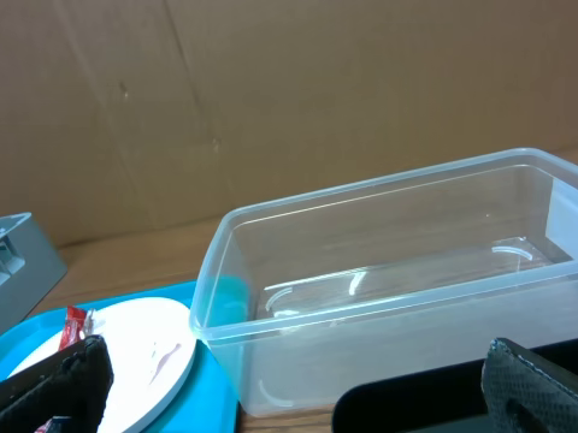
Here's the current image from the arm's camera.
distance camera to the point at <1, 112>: 59.5 cm
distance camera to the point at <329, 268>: 43.8 cm
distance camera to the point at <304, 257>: 43.9 cm
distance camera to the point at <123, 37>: 53.8 cm
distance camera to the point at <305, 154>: 60.7 cm
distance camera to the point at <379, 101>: 56.5 cm
